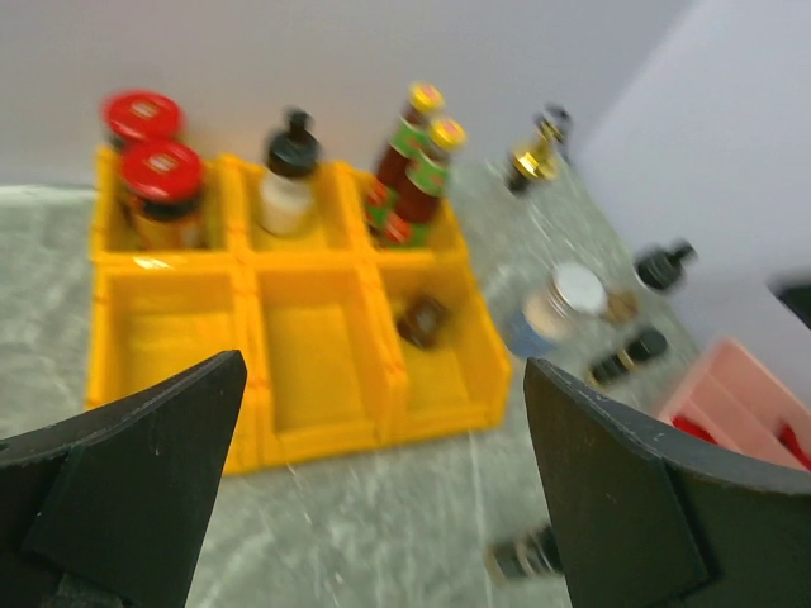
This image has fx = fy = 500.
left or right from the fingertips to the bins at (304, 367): left
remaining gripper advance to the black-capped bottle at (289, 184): 34.9cm
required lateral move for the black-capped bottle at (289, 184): left
